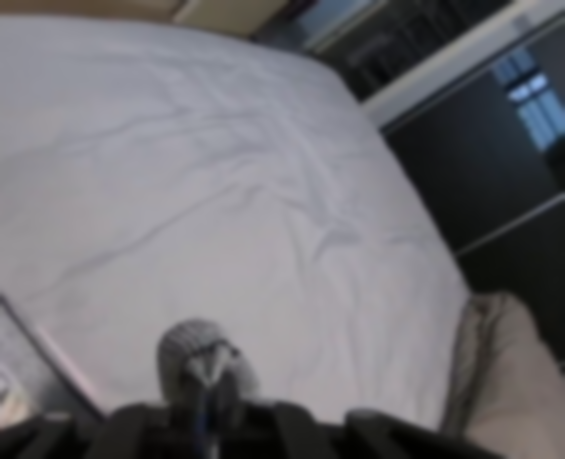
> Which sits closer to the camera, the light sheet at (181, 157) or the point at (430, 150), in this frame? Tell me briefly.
The light sheet at (181, 157).
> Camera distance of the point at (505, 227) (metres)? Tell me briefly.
2.313 m or so.
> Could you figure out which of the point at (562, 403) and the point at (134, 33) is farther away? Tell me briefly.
the point at (562, 403)
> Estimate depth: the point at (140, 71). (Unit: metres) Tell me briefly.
Close to 0.564 m.
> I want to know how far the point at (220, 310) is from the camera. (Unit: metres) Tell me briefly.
0.461 m from the camera.
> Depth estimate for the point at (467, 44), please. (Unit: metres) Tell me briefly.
About 2.103 m from the camera.
